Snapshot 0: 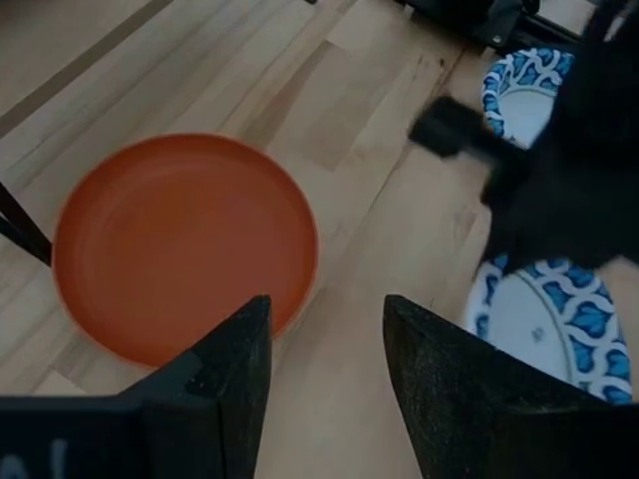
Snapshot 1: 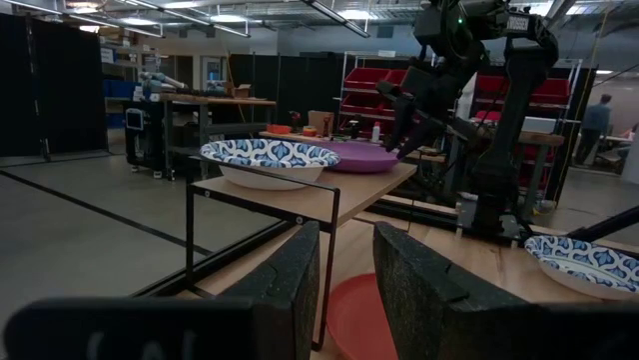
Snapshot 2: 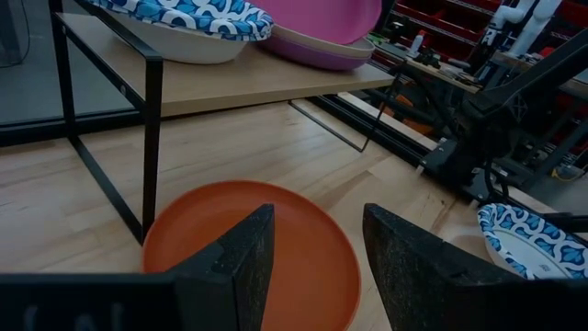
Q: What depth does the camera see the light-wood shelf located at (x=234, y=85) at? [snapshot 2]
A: ~269 mm
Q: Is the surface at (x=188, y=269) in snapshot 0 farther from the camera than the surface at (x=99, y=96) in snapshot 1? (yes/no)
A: No
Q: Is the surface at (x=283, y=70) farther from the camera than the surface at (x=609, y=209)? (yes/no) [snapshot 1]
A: Yes
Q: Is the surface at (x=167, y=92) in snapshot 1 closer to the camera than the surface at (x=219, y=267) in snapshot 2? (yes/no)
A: No
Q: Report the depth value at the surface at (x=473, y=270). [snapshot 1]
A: ~552 mm
